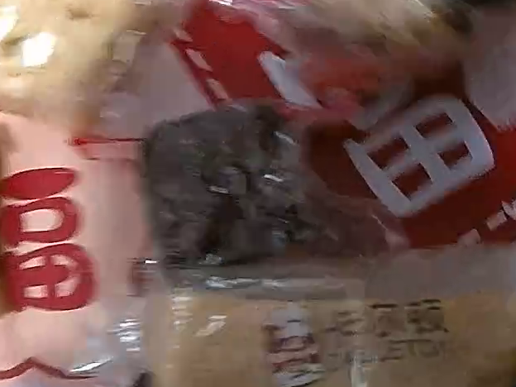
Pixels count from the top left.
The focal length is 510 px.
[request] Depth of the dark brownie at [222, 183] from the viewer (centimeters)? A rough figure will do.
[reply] 12 centimeters
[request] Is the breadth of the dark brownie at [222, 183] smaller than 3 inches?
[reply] yes
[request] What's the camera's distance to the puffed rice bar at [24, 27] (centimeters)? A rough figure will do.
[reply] 11 centimeters
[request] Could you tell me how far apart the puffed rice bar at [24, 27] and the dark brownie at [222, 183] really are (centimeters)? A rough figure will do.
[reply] 7 centimeters
